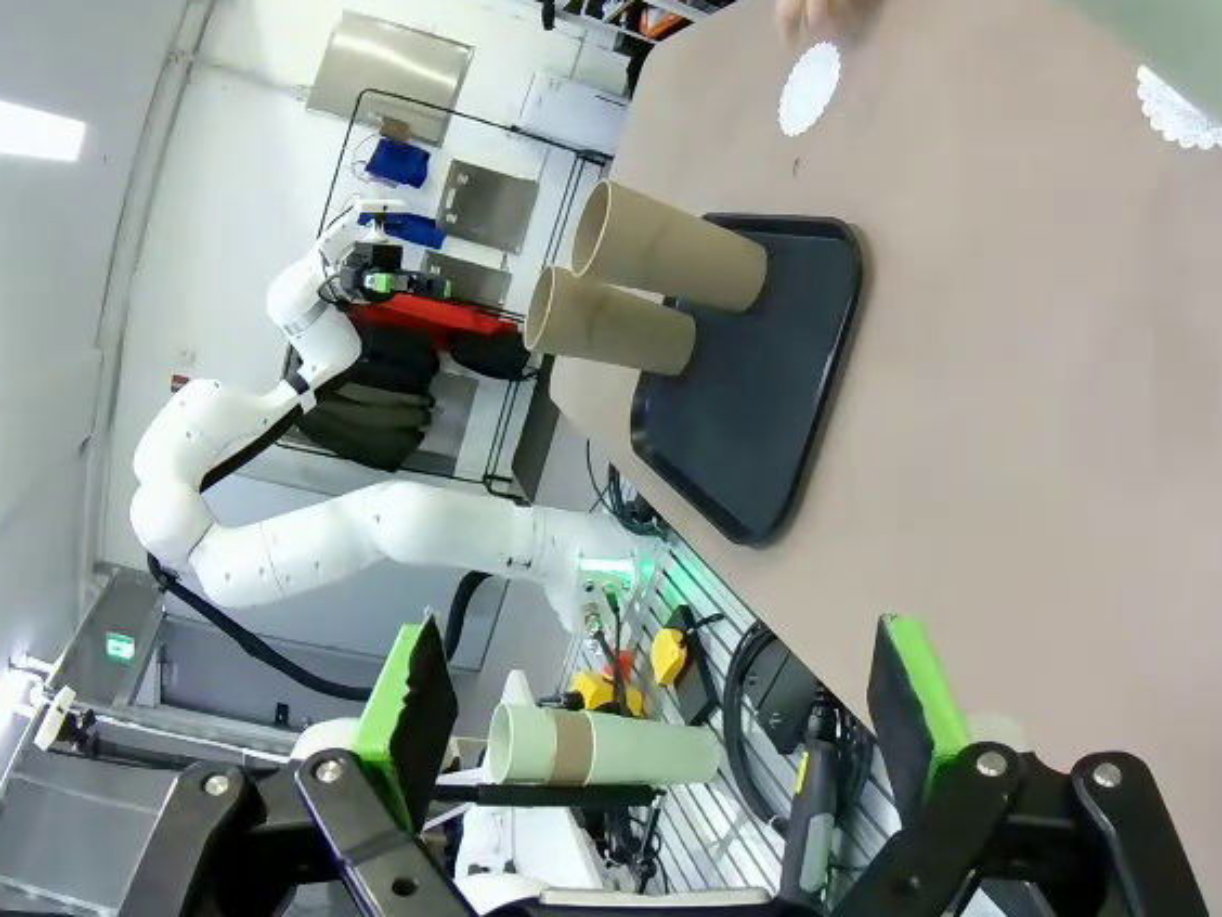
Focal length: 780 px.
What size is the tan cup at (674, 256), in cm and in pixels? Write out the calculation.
True size ≈ 17.0 cm
Edges: (578, 224), (761, 285)
Size in the image = √((761 - 578)² + (285 - 224)²) = 193 px
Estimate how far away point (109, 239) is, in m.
3.254
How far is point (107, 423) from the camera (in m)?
3.774
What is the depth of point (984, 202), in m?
0.444
